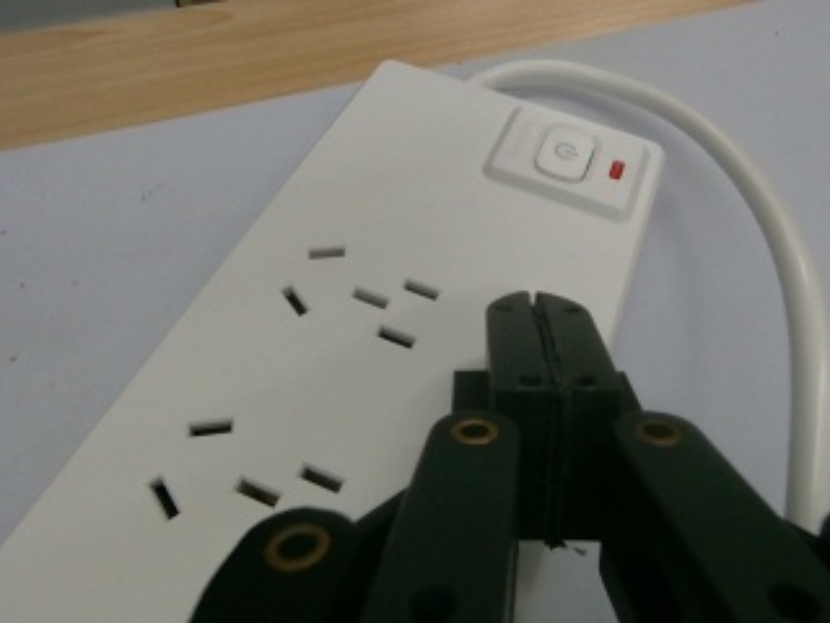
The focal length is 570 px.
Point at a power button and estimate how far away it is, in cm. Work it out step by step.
Position in the image: (564, 157)
Endpoints: (542, 146), (589, 161)
Size in the image = √((589 - 542)² + (161 - 146)²) = 49 px
Actual size ≈ 1.3 cm
Distance = focal length · actual size / size in the image = 570 · 1.3 / 49 = 15.1 cm
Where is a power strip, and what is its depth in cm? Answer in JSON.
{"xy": [465, 198], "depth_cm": 13.8}
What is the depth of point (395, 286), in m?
0.12
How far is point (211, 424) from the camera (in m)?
0.10
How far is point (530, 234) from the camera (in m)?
0.13
